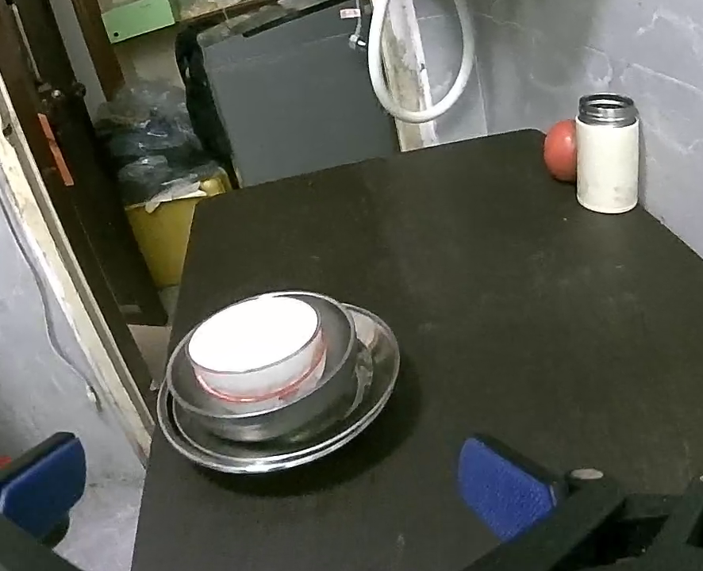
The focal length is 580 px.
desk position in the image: (543, 302)
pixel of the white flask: (607, 159)
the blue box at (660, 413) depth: not in the image
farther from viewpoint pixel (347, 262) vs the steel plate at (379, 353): pixel (347, 262)
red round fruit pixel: (558, 148)
